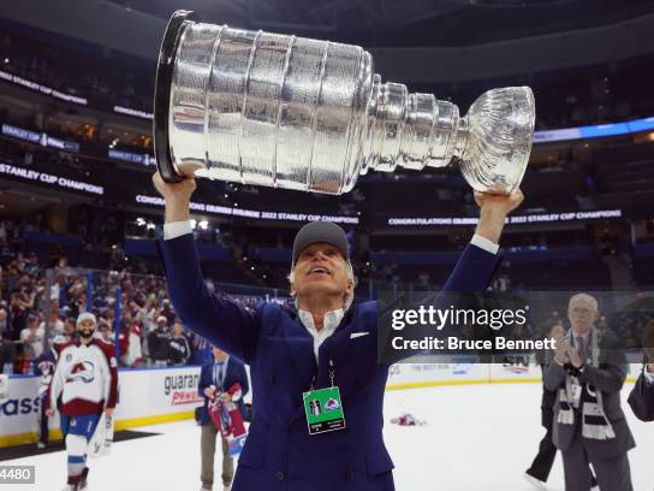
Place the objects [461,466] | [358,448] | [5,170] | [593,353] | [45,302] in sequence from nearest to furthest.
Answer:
1. [358,448]
2. [593,353]
3. [461,466]
4. [45,302]
5. [5,170]

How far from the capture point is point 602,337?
6.34 ft

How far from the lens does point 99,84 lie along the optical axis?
89.9 ft

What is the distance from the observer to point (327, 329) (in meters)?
1.71

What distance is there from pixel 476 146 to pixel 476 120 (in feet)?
0.17

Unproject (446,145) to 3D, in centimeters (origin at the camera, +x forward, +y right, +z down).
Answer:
(135, 26, -22)

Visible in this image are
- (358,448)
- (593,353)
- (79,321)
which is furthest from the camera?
(79,321)

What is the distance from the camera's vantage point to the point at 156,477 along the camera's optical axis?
6570 mm

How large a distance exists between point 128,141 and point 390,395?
20766 mm

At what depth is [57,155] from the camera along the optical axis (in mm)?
23143

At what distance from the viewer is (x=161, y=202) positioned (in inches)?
1028

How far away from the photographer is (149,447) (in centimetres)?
813

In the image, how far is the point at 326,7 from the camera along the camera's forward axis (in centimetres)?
2624

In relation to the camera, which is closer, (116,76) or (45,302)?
(45,302)

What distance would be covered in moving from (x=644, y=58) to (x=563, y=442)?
31.7m

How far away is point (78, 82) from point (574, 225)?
24.3 m

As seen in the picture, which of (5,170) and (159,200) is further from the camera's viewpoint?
(159,200)

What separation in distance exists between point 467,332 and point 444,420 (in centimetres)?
975

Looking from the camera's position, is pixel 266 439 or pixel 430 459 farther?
pixel 430 459

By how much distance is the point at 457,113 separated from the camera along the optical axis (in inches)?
52.5

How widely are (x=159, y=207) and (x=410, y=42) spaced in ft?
50.4

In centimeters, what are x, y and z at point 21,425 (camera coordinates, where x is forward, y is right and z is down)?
(809, -402, 236)

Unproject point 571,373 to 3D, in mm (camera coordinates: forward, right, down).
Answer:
(3603, 1399, 733)
